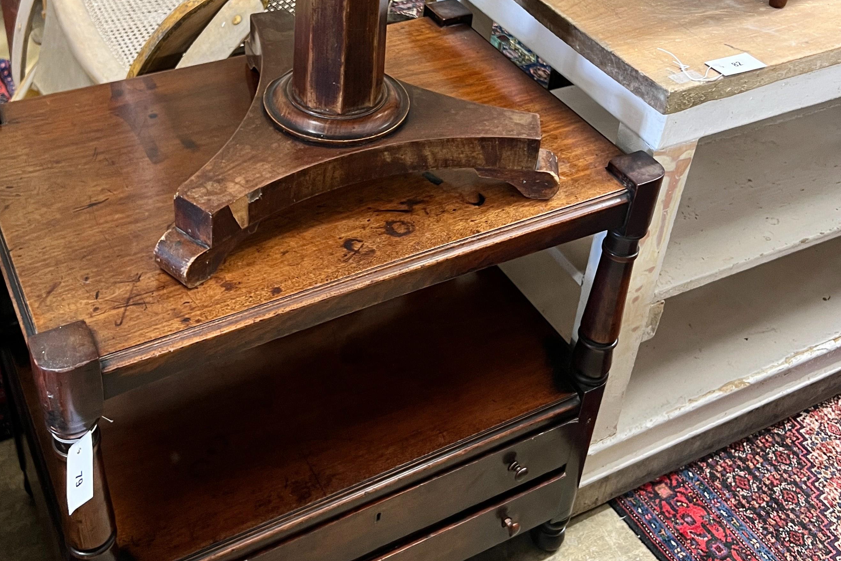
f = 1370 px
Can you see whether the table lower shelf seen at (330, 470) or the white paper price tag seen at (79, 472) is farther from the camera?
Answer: the table lower shelf
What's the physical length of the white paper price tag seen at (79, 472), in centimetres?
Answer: 7.4 cm
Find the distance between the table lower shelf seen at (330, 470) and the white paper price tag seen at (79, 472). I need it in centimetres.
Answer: 33.3 cm
